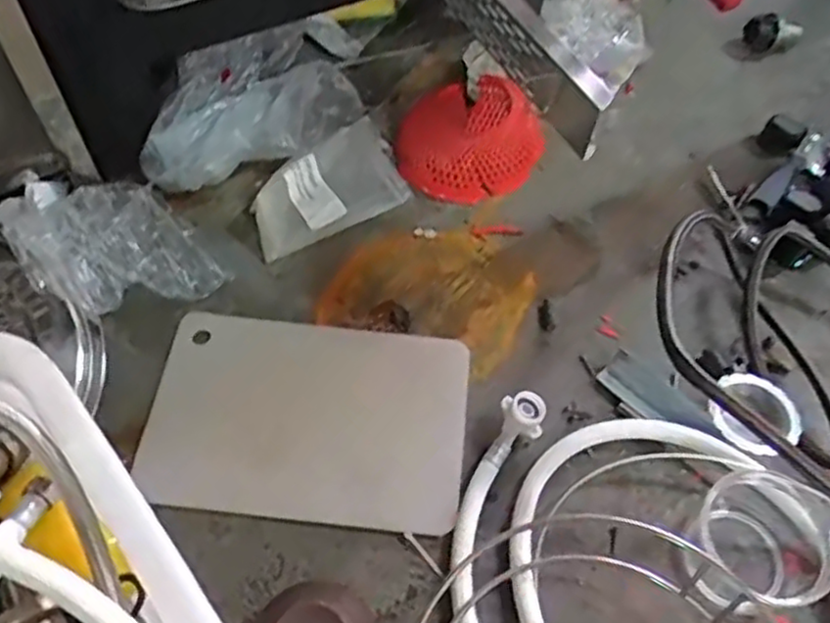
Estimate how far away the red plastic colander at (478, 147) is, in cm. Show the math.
Endpoints: (394, 140), (545, 140)
Real size ≈ 18.0 cm
Size in the image = 545 - 394 = 151 px
Focal length ≈ 730 px
Depth = focal length * real size / size in the image = 730 * 18.0 / 151 = 87.0 cm
